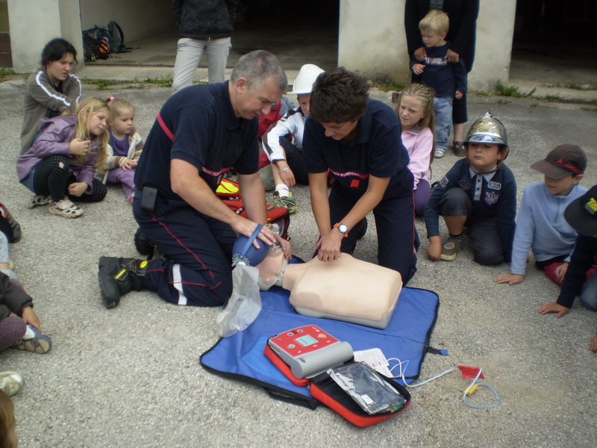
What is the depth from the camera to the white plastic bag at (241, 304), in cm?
288.1
